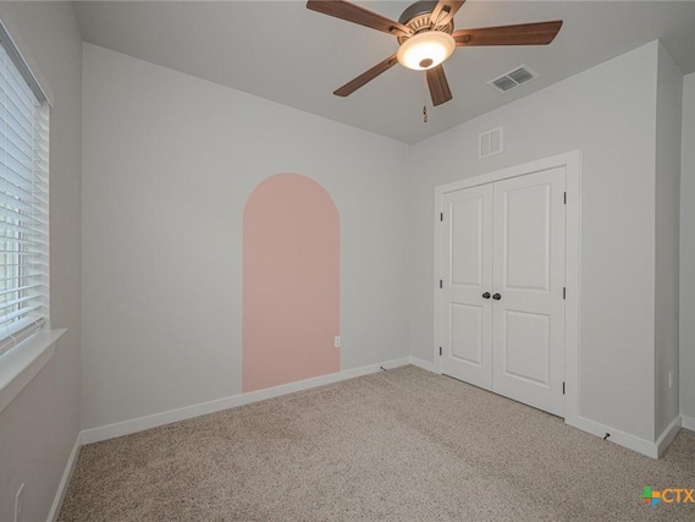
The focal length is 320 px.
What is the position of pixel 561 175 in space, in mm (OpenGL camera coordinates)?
(1743, 695, -2585)

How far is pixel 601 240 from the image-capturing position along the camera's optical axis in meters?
2.34

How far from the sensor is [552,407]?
262 cm

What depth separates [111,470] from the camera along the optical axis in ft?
6.40

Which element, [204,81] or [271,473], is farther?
[204,81]

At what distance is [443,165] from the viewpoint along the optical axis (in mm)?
3576

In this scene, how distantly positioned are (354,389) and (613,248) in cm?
246

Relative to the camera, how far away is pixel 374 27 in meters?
1.55

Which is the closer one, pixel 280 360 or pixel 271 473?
pixel 271 473

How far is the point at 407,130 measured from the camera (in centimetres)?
362

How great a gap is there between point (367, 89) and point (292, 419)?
2816mm

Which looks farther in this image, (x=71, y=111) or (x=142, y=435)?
(x=142, y=435)

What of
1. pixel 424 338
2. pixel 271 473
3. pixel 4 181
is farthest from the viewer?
pixel 424 338

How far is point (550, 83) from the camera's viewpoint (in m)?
2.62

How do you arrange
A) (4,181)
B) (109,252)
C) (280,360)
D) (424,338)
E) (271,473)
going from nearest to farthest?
(4,181), (271,473), (109,252), (280,360), (424,338)

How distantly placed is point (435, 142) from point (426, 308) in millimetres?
1931

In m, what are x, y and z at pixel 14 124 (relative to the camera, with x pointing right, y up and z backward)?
(-1.33, 0.55, -1.31)

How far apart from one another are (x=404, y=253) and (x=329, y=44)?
2.44 m

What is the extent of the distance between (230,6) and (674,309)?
3.69 meters

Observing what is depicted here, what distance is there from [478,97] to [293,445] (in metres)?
3.19

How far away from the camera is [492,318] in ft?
10.2

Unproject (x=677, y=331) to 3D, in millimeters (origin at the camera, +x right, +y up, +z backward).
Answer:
(2528, -542, -2416)

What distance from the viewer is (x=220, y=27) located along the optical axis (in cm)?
208
